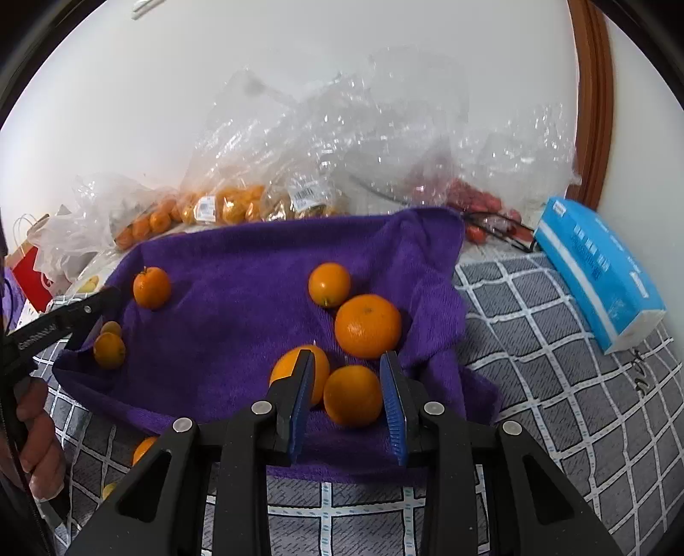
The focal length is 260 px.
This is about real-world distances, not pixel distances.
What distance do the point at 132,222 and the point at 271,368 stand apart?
35.8cm

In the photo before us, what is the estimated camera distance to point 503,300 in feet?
0.63

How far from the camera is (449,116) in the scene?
0.616 ft

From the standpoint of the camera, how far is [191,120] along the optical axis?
321mm

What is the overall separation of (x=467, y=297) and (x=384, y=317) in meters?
0.09

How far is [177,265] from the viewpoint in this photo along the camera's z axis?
25.8cm

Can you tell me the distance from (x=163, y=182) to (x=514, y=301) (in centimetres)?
58.2

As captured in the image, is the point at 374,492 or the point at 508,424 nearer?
the point at 508,424

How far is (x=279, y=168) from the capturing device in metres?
0.32

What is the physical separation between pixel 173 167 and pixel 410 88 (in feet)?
1.42

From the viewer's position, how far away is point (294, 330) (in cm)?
18.5

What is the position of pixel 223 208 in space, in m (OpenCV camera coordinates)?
(-0.167, -0.113, 0.318)

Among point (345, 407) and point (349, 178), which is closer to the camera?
point (345, 407)

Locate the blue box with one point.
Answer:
(599,269)

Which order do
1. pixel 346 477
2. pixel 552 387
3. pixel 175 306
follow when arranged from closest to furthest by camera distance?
pixel 346 477 < pixel 552 387 < pixel 175 306

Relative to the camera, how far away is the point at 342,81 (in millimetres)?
292

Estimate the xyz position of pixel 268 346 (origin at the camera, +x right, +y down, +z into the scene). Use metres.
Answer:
(-0.055, 0.038, 0.177)

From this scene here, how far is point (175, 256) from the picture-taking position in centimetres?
25.8

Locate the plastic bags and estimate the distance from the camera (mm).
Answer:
(321,149), 274 mm
